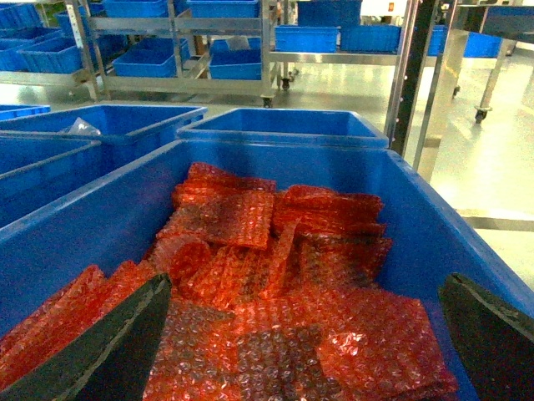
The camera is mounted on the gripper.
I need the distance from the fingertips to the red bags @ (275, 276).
228 mm.
